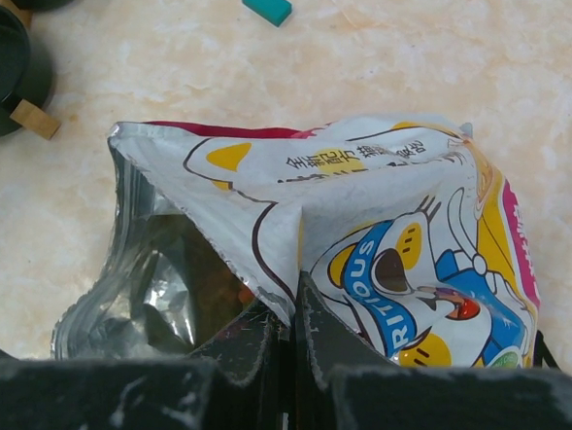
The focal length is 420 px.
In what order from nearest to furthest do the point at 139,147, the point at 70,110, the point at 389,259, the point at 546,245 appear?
the point at 139,147, the point at 389,259, the point at 546,245, the point at 70,110

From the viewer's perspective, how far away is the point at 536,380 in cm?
3.1

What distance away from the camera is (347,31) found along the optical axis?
44.7 centimetres

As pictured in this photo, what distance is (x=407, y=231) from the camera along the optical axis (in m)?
0.19

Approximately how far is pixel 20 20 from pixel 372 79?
0.37m

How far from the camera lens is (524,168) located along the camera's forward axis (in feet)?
1.33

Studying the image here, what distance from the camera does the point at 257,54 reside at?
44.5 cm

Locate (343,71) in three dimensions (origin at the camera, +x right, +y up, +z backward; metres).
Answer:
(0.060, 0.149, -0.437)

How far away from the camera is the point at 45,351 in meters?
0.39

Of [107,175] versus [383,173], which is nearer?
[383,173]

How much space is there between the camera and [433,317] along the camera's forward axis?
18.1 cm

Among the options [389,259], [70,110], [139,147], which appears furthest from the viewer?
[70,110]

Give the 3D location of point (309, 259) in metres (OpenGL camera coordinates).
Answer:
(0.009, -0.017, -0.162)

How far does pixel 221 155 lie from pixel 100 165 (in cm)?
30.7

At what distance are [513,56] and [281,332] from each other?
0.46 metres

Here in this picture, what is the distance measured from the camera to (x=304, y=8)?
1.493 ft

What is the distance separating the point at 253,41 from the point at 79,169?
222 mm

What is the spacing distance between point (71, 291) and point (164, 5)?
0.31 m

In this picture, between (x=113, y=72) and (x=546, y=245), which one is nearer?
(x=546, y=245)

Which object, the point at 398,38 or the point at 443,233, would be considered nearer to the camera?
the point at 443,233

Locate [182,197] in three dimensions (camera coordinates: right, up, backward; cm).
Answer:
(-3.4, 0.6, -14.0)

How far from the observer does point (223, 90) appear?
0.44 meters

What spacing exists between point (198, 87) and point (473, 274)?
13.30 inches
